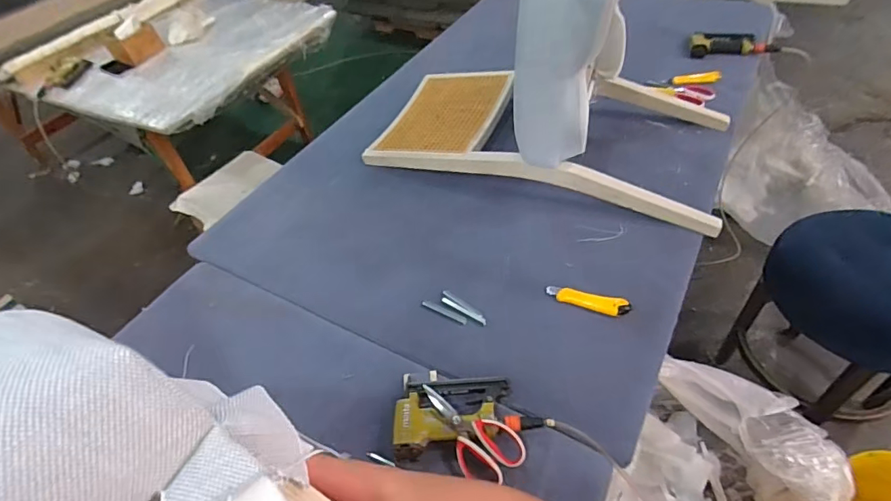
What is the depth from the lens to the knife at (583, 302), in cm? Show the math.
Opposite edges: (545, 292), (631, 309)
Physical span parallel to the image plane ≈ 17.3 cm
Span in pixels = √((631 - 545)² + (309 - 292)²) = 88 px
Focal length ≈ 490 px
Distance = focal length · physical span / span in pixels = 490 · 17.3 / 88 = 96.3 cm
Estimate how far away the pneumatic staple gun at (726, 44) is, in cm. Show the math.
Opposite edges: (688, 45), (774, 46)
Physical span parallel to the image plane ≈ 28.2 cm
Span in pixels = √((774 - 688)² + (46 - 45)²) = 86 px
Distance = focal length · physical span / span in pixels = 490 · 28.2 / 86 = 160.7 cm
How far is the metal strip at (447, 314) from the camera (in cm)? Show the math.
Opposite edges: (422, 301), (467, 322)
Physical span parallel to the image plane ≈ 10.0 cm
Span in pixels = √((467 - 422)² + (322 - 301)²) = 50 px
Distance = focal length · physical span / span in pixels = 490 · 10.0 / 50 = 98.0 cm
